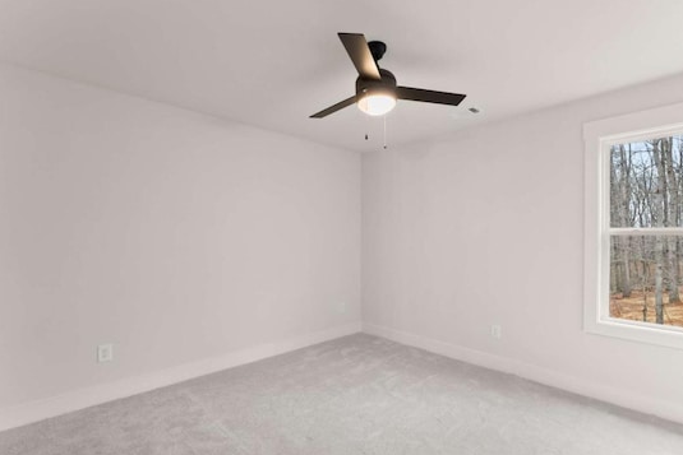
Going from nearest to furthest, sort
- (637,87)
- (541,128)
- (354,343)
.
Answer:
(637,87), (541,128), (354,343)

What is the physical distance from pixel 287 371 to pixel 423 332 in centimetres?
160

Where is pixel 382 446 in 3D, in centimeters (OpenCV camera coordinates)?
(26, 135, 217)

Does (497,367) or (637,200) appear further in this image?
(497,367)

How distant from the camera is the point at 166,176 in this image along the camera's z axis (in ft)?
10.9

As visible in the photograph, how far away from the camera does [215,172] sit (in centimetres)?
360

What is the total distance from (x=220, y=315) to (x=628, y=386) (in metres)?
3.52

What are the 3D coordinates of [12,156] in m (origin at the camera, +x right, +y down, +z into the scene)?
(-2.21, -0.48, 2.63)

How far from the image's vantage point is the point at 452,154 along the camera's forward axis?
12.7 ft

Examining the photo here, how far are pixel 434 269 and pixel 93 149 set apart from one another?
3320 millimetres

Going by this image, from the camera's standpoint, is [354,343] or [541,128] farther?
[354,343]

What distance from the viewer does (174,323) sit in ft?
10.9

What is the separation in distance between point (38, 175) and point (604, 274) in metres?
4.34

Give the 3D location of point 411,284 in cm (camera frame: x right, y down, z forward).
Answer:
(85, 69, 427)

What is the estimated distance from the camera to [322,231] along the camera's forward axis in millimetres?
4507

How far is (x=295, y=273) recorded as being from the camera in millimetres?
4215

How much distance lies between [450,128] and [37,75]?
11.1 feet

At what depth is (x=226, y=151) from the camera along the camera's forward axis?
3682 millimetres

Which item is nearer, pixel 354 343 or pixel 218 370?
pixel 218 370

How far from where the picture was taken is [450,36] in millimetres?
2093

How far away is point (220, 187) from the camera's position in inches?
143

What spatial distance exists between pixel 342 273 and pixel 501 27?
3311 mm

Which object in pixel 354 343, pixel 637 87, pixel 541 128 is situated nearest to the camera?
pixel 637 87
